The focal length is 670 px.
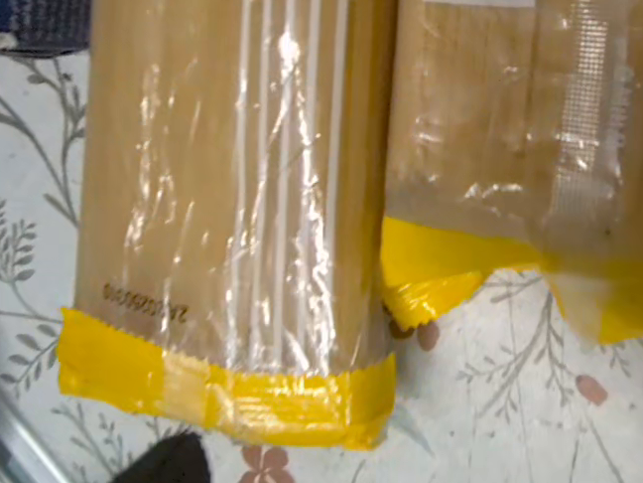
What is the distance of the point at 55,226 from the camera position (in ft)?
0.76

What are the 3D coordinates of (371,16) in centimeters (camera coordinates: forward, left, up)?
(14.4, -1.0, 4.5)

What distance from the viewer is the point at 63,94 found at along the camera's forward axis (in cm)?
22.0

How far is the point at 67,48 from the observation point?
20.2cm

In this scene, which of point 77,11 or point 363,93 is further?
point 77,11

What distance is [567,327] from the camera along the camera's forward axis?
16.0cm

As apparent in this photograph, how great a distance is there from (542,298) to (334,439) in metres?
0.06

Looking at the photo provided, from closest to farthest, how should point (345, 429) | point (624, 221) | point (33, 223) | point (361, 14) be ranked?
point (624, 221)
point (361, 14)
point (345, 429)
point (33, 223)

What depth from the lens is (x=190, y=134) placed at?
16.6 centimetres

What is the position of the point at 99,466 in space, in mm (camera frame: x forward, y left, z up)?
(241, 59, -58)

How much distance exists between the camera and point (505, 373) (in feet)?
0.56

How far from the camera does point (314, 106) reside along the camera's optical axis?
14.9cm

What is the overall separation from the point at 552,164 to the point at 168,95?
0.09 metres

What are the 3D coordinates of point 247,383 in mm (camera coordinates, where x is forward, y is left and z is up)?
(172, 14, -28)

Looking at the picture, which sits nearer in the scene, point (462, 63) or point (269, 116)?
point (462, 63)

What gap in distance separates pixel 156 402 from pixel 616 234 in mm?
117

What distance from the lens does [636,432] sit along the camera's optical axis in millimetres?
157

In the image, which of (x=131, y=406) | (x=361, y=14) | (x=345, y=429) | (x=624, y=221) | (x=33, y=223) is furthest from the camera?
(x=33, y=223)

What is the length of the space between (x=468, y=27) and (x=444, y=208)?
36 millimetres

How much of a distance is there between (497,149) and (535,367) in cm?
6.1

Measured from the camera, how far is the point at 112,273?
0.19m

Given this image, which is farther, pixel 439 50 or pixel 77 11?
pixel 77 11

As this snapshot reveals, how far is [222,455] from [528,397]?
91mm
